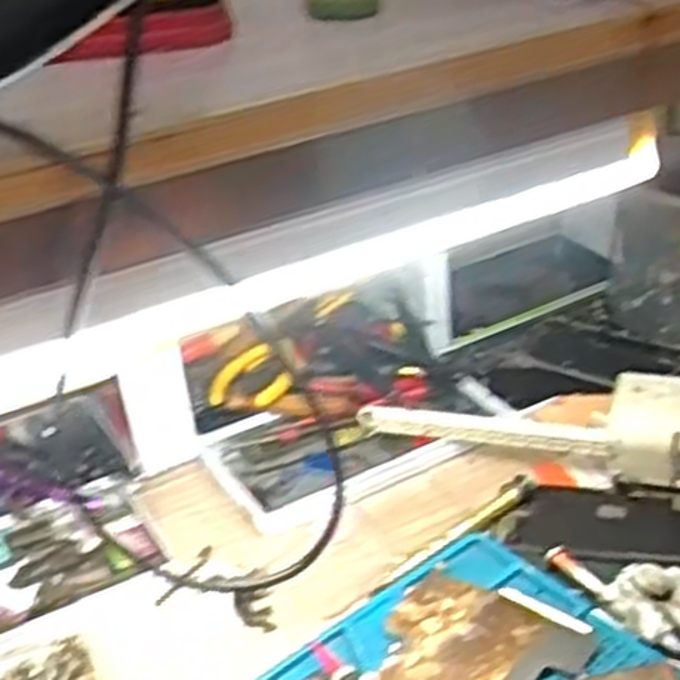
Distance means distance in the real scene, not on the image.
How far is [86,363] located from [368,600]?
21.6cm

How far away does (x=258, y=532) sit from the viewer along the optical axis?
2.181 feet

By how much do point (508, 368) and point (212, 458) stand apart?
223mm

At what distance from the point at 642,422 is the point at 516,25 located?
26.5cm

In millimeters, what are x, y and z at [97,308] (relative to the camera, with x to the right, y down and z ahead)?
(-85, -10, 402)

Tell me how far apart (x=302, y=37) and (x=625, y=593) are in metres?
0.326

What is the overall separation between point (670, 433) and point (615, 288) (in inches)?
8.00

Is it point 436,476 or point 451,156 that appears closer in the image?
point 451,156

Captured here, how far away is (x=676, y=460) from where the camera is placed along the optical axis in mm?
647

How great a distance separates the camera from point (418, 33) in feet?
1.634

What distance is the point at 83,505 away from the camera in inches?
27.11

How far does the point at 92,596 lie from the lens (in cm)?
62.7

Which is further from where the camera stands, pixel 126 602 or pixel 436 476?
pixel 436 476

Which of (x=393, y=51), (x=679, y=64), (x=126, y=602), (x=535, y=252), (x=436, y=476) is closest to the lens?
(x=393, y=51)

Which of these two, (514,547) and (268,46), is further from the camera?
(514,547)

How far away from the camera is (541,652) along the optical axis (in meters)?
0.556

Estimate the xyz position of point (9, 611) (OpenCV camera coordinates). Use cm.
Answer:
(-18.4, 15.2, 62.8)

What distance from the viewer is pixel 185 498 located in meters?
0.701

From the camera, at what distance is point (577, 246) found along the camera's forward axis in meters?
0.939

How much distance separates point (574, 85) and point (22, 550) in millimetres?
411

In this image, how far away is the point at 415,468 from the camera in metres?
0.703

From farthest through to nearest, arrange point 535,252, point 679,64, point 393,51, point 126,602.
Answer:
1. point 535,252
2. point 126,602
3. point 679,64
4. point 393,51

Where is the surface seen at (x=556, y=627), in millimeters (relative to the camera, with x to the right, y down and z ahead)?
(114, 152, 568)
